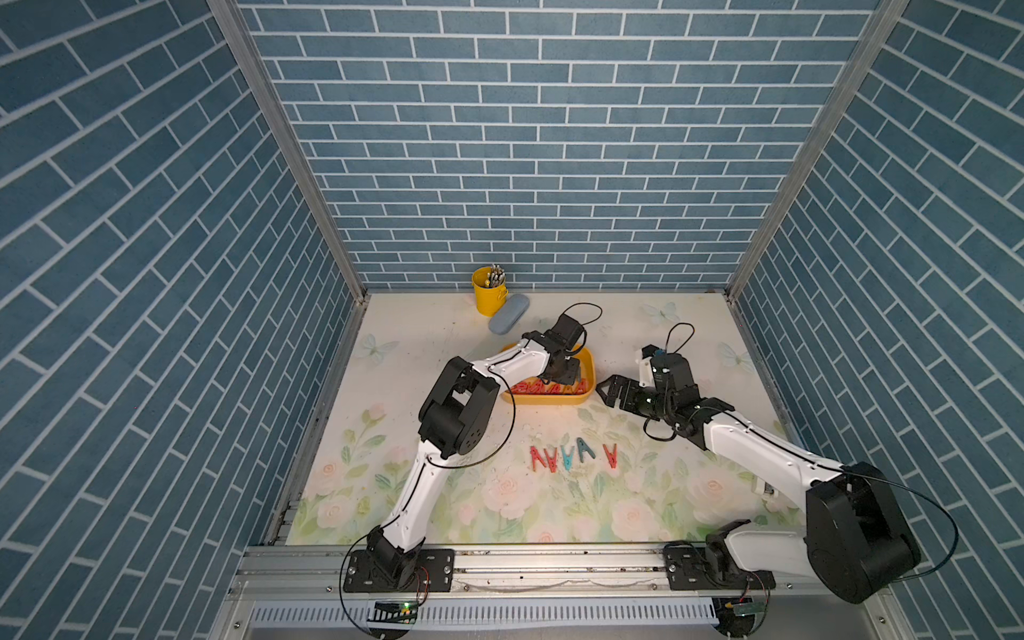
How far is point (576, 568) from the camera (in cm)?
76.7
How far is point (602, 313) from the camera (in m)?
0.915
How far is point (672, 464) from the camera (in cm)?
89.1
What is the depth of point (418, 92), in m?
0.827
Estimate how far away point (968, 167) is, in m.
0.601
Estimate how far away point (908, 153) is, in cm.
69.2
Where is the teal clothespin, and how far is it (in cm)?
(583, 447), 90.6 cm
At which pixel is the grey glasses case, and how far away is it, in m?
(507, 317), 1.122 m
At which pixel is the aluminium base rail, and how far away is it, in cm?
(613, 591), 73.6 cm
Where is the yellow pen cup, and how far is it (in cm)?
(491, 292), 110.4 cm
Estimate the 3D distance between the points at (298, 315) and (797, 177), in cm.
125.4
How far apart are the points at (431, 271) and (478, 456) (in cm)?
59.4
